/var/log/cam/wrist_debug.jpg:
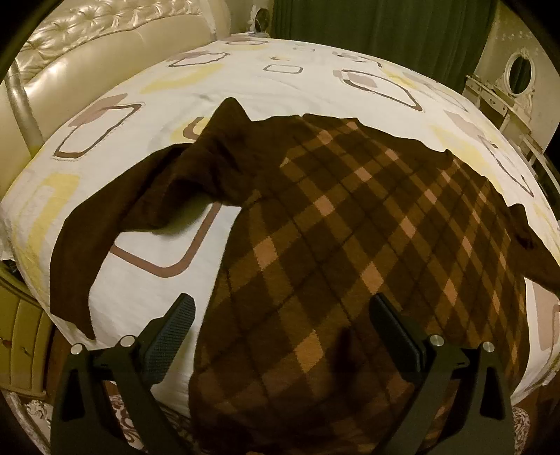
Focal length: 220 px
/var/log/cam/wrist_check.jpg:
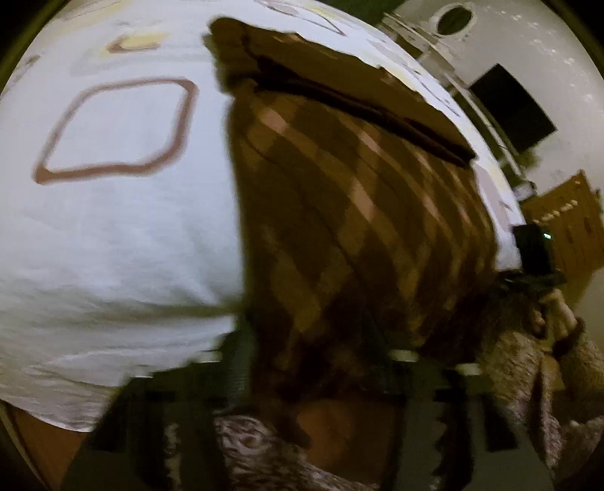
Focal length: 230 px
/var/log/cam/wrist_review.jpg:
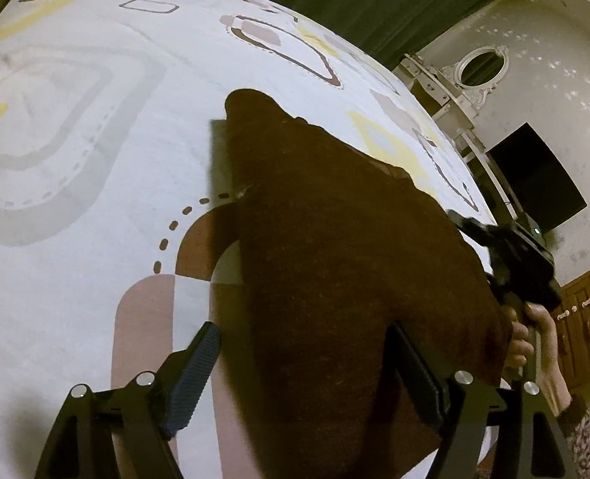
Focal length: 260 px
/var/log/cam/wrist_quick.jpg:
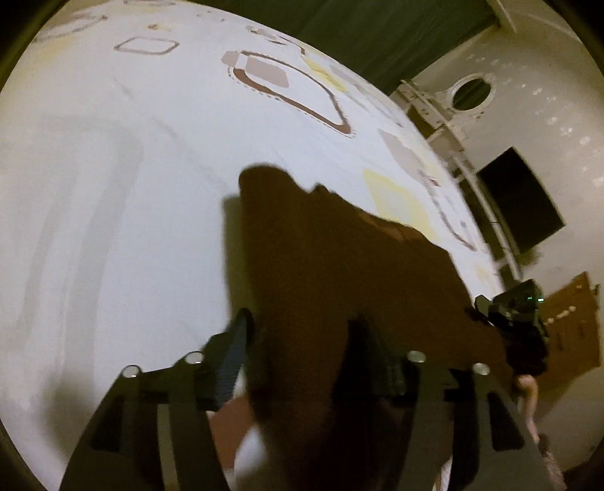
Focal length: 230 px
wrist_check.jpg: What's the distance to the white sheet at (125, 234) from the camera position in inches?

2.9 inches

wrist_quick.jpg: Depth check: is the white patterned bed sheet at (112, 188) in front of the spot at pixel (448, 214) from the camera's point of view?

yes

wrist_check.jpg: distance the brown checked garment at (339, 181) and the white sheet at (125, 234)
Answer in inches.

4.3 inches

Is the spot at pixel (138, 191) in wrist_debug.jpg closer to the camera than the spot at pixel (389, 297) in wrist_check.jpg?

no

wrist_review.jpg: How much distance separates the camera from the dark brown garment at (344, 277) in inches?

4.0 inches

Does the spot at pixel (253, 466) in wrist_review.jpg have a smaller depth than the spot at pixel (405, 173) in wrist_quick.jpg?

yes

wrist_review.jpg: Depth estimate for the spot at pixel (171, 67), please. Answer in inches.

6.9 inches

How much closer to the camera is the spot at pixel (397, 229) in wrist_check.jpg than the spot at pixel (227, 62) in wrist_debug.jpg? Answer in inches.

14.6 inches

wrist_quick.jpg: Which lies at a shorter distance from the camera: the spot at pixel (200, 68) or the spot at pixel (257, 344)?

the spot at pixel (257, 344)

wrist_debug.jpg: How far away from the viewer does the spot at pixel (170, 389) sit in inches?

3.7 inches

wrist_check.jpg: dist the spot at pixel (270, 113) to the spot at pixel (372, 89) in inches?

6.2 inches

